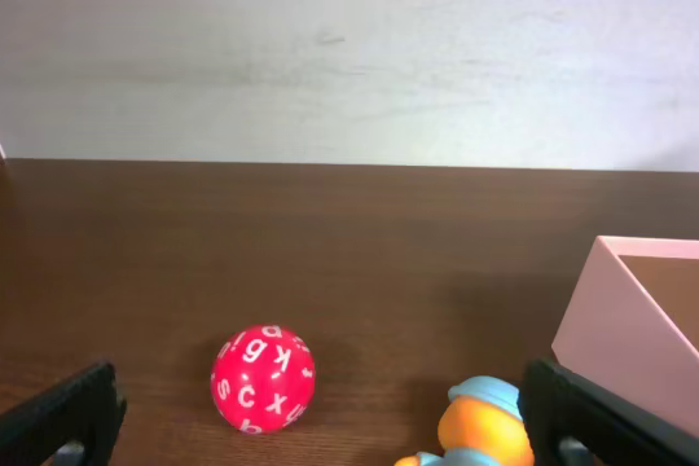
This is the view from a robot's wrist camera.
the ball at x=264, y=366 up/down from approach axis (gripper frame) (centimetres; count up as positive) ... -10.1
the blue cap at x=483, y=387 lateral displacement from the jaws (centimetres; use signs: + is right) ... 9.0
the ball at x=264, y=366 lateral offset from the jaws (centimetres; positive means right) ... -3.4
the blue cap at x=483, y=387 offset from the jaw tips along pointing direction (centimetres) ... 10.4
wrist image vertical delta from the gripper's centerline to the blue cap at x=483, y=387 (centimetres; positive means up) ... -11.0
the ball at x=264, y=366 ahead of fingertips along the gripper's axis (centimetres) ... 11.1
